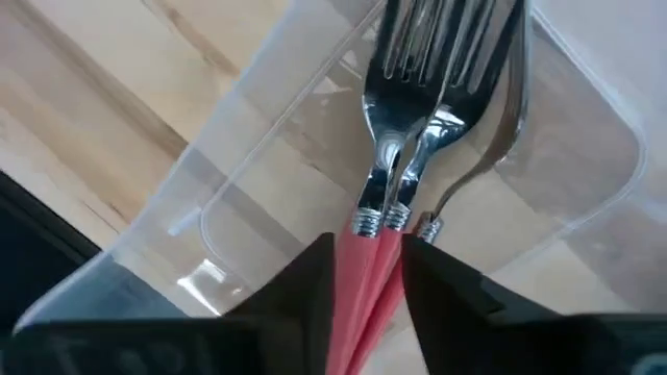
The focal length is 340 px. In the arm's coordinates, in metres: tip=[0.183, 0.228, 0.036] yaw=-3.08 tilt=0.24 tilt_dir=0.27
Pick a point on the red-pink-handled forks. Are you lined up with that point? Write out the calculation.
Red-pink-handled forks: pixel (391, 156)
Spot straight below the gripper: (378, 220)
Error right in the picture ≈ 0.002 m
Error up in the picture ≈ 0.023 m
Picture right, in the arm's axes = (cos(yaw), sin(yaw)) = (cos(-3.08), sin(-3.08)) = (-0.998, -0.062)
Picture up, in the arm's axes = (-sin(yaw), cos(yaw)) = (0.062, -0.998)
Move = error right * picture right + error up * picture up = 0.002 * (-0.998, -0.062) + 0.023 * (0.062, -0.998) = (-0.001, -0.023) m
Goal = tip + move = (0.183, 0.228) + (-0.001, -0.023) = (0.182, 0.205) m
Distance to move = sqrt((-0.001)^2 + (-0.023)^2) = 0.023 m
Lined up (within 0.02 m)? 0.023 >= 0.02, so no
